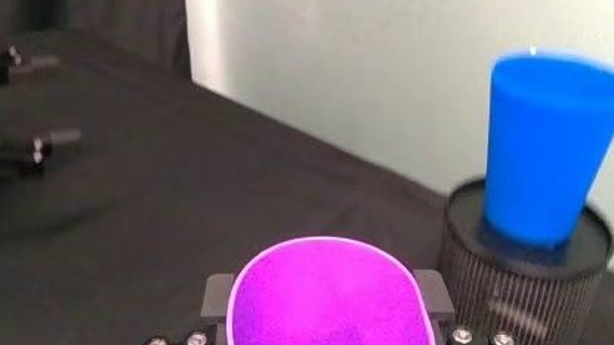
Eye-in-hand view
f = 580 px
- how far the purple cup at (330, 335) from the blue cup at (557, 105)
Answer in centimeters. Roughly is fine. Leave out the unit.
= 15
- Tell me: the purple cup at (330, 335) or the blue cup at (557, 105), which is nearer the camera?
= purple cup
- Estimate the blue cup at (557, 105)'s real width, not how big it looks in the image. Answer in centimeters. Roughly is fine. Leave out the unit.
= 5
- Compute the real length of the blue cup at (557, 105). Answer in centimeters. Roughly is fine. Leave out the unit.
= 10
